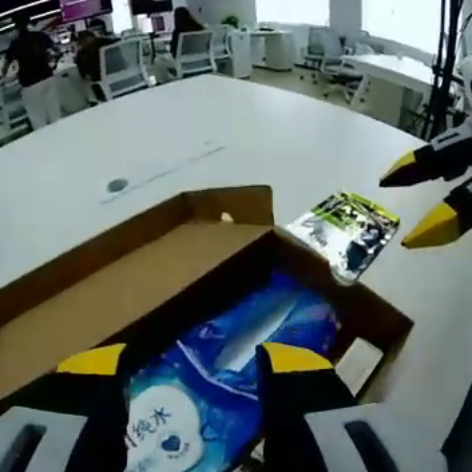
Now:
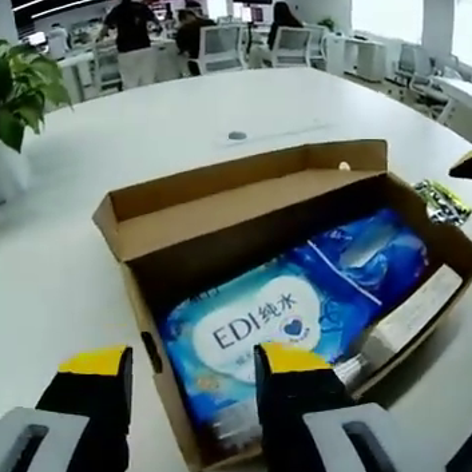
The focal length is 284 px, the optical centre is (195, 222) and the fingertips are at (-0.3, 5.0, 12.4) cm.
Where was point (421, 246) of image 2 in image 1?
[329, 313]
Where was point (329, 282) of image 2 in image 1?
[206, 388]
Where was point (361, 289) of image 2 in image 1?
[244, 393]
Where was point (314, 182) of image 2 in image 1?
[188, 258]
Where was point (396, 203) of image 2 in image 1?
[292, 263]
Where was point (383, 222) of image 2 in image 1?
[277, 290]
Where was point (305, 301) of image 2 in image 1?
[181, 413]
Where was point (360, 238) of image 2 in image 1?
[243, 323]
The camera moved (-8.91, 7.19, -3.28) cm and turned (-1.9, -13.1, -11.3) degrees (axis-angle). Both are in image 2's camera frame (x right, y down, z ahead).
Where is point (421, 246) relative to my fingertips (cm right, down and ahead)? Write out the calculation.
Match in image 1: (329, 313)
Lens distortion: too large to triangulate
Estimated depth ≈ 22.4 cm
Right of the camera ≈ 23.6 cm
Down from the camera ≈ 2.6 cm
Offset = (right, down, depth) − fingertips = (23.6, 2.6, 22.4) − (-0.3, 5.0, 12.4) = (23.9, -2.4, 10.0) cm
Between the fingers? no
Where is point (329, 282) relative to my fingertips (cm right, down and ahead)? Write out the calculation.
Match in image 1: (206, 388)
Lens distortion: too large to triangulate
Estimated depth ≈ 22.1 cm
Right of the camera ≈ 11.6 cm
Down from the camera ≈ 5.2 cm
Offset = (right, down, depth) − fingertips = (11.6, 5.2, 22.1) − (-0.3, 5.0, 12.4) = (11.9, 0.2, 9.7) cm
Between the fingers? no
